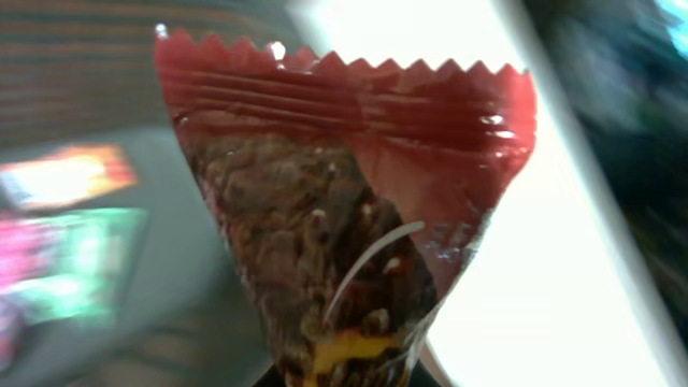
Given the point at column 108, row 366 and the point at column 96, row 63, return the one farther from the camera.
the point at column 96, row 63

Can you tell how far the point at column 157, row 210 is from the camera?
42.7 centimetres

Let me know the depth of the point at column 69, row 188.
37.2 centimetres

i need the depth for the point at column 440, row 356
68.0 centimetres

What is the depth value of the point at column 112, row 248?
38.2 centimetres

